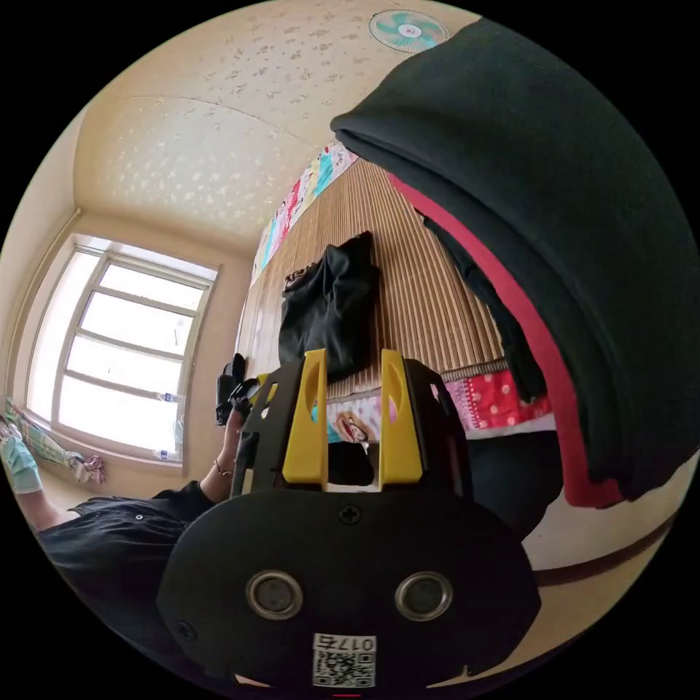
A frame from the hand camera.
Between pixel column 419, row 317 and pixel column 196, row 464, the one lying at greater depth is pixel column 196, row 464.
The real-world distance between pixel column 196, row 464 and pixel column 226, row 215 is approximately two hundred twenty centimetres.
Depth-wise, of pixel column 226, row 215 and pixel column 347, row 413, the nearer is pixel column 347, row 413.
